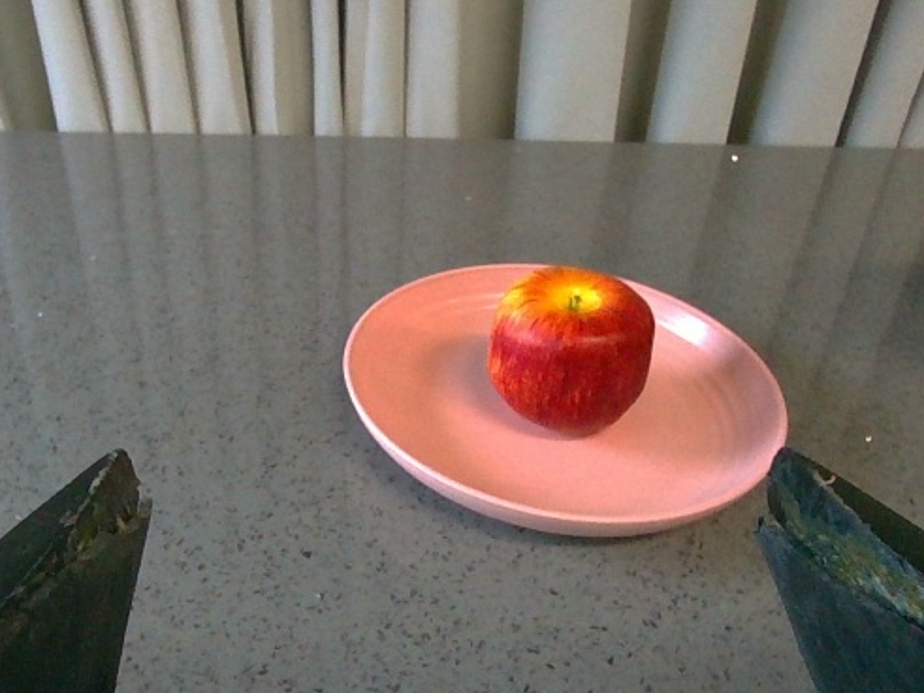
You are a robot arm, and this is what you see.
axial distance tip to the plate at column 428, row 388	21.9cm.
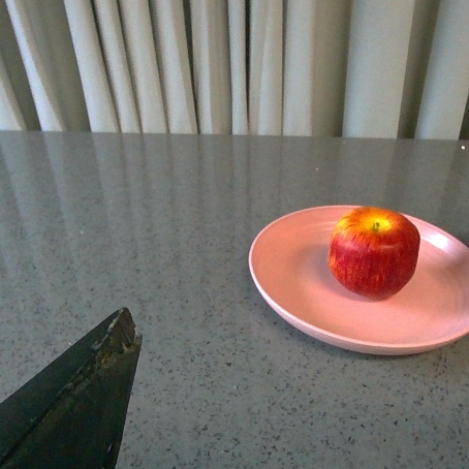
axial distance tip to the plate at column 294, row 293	19.0cm.
